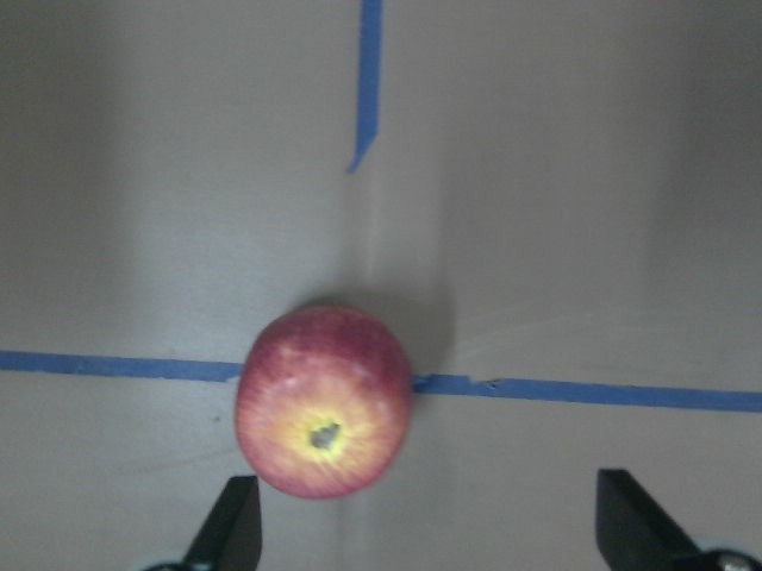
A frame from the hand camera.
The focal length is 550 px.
1. Can I get the width of the red apple at <324, 399>?
About 71 mm
2. In this picture, how far from the camera is the red apple at <324, 399>?
About 216 mm
